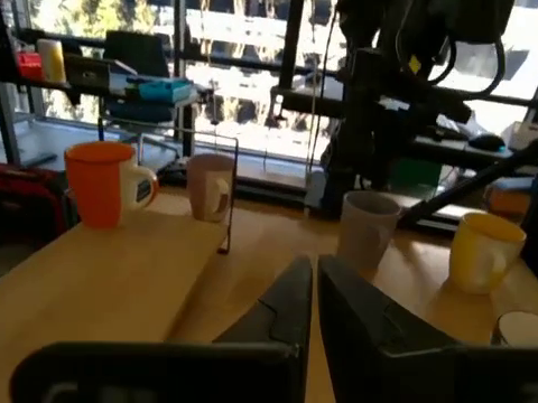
On which side, left or right, of the fingers is the mug near (x=103, y=172)?
Left.

how far in front of the tool tip is the mug near (x=103, y=172), along the approach
0.34 m.

